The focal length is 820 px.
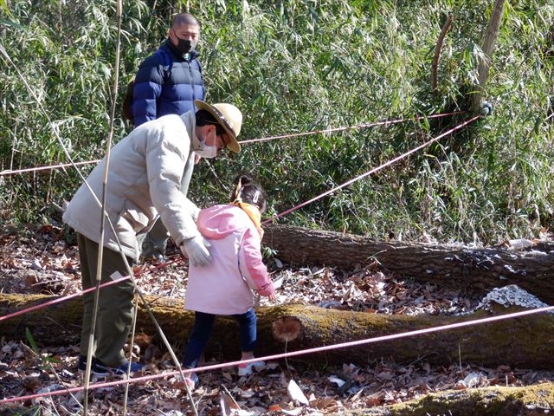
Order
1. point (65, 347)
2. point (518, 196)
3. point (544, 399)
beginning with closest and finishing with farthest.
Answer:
point (544, 399), point (65, 347), point (518, 196)

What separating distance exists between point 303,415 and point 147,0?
551 cm

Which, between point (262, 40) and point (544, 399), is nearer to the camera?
point (544, 399)

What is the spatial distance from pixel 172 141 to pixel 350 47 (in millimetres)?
4217

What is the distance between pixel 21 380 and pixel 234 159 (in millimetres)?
3501

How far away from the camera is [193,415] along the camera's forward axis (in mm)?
4172

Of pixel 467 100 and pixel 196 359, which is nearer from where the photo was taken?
pixel 196 359

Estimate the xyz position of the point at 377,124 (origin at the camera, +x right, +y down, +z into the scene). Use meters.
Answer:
(0.93, -0.77, 7.57)

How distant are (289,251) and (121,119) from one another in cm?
219

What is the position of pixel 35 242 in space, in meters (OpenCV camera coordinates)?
(-2.13, 0.30, 7.21)

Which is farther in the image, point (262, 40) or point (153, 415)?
point (262, 40)

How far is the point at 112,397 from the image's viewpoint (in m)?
4.39

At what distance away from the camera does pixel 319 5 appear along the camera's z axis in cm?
820

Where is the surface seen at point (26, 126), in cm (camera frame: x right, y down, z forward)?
(-223, -73, 730)

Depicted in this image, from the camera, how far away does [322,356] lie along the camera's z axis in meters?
4.55

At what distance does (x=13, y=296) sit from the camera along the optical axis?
17.4 ft

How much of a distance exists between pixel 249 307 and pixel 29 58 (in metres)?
3.87

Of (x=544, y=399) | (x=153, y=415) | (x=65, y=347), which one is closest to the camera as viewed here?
(x=544, y=399)

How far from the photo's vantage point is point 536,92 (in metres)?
7.91

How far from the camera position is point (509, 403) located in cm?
338

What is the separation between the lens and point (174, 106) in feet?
19.5

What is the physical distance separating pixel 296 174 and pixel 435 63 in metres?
1.64

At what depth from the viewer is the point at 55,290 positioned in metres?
6.09
